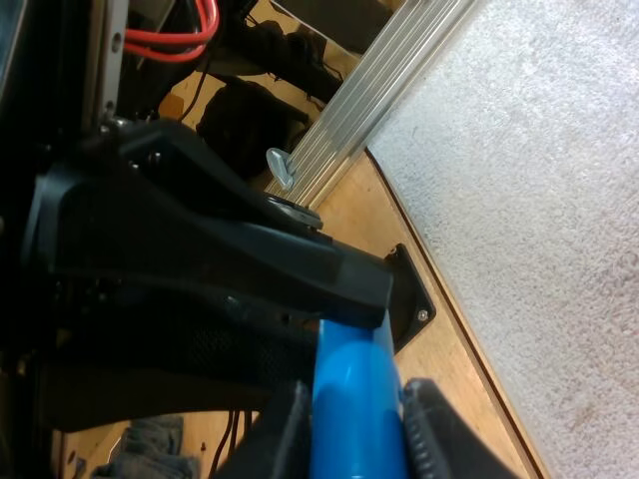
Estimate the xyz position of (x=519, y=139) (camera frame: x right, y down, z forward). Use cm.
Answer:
(13.3, -7.6, 42.3)

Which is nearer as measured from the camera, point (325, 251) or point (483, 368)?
point (325, 251)

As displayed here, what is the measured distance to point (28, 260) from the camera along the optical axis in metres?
0.133

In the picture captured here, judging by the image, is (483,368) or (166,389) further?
(483,368)

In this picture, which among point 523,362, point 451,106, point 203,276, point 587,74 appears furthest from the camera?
point 451,106

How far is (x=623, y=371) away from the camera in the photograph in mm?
317

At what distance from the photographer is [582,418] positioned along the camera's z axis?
1.072ft

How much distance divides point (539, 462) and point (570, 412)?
0.033m

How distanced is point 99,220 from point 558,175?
33.1cm

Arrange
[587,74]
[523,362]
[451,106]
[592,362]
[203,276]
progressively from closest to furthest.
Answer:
1. [203,276]
2. [592,362]
3. [523,362]
4. [587,74]
5. [451,106]

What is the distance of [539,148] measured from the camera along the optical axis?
406mm

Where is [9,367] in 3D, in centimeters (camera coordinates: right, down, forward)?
(-7.4, 2.8, 14.2)

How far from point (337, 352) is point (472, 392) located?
0.286 m

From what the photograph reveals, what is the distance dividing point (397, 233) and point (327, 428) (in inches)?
15.73

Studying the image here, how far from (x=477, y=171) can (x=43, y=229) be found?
368mm

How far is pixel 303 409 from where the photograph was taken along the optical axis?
0.313ft

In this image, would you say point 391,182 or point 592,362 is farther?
point 391,182

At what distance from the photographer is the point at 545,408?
0.346 meters

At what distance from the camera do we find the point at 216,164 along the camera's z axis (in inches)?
6.16

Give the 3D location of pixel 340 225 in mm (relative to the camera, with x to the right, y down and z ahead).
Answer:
(13, -22, 567)

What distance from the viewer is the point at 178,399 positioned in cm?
14.7

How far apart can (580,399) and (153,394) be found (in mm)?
262

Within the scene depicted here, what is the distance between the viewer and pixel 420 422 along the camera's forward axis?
95 mm
